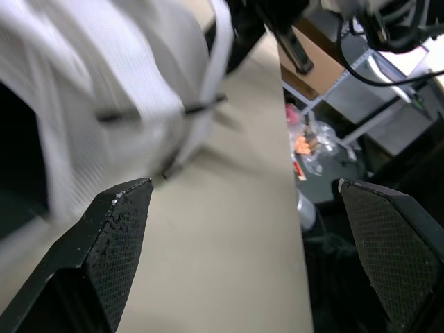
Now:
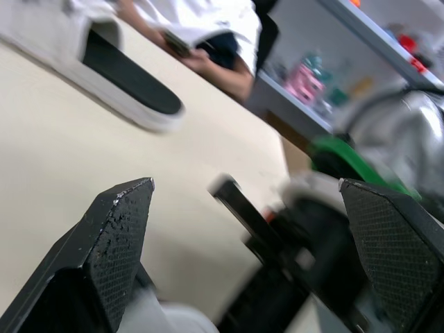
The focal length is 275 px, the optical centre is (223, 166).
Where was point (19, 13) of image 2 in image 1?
out of view
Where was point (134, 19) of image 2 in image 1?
out of view
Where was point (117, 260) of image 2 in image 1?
on the gripper
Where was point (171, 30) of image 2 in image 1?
out of view
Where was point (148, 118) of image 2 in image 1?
out of view
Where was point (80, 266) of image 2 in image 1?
on the gripper
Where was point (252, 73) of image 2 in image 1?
out of view
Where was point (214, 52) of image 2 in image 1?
out of view
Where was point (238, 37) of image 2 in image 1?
out of view
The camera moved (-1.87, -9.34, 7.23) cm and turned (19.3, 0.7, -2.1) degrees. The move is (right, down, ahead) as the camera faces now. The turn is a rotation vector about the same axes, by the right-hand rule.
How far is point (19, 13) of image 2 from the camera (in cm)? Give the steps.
Match in image 1: out of view, so can't triangulate
Depth by eye ≈ 22.5 cm
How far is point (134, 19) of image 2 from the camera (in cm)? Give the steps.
Match in image 1: out of view, so can't triangulate
Depth by eye ≈ 72.9 cm
